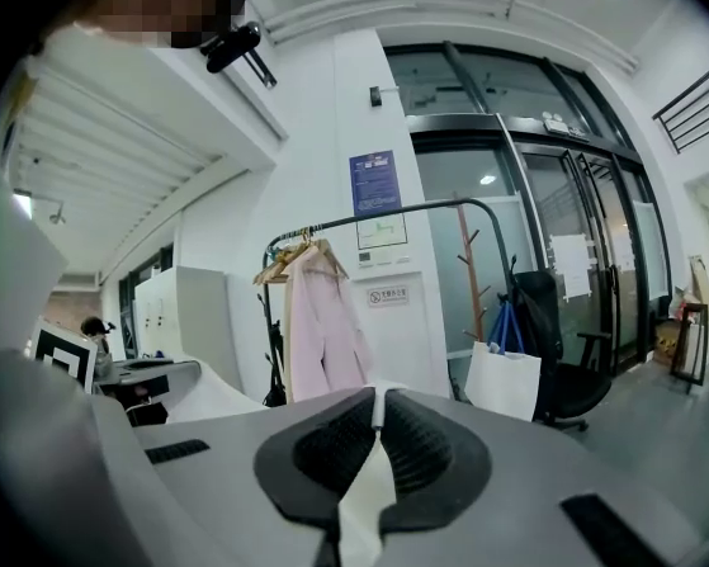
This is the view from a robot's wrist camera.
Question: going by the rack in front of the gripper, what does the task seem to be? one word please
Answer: hanging

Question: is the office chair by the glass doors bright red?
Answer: no, the chair by the glass doors is black.

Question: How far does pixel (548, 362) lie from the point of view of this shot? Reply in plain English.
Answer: It's 43.0 cm away.

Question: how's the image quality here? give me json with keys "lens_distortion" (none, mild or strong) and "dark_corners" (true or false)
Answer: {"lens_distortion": "strong", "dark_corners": true}

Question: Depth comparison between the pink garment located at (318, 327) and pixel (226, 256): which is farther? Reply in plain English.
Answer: Probably pixel (226, 256).

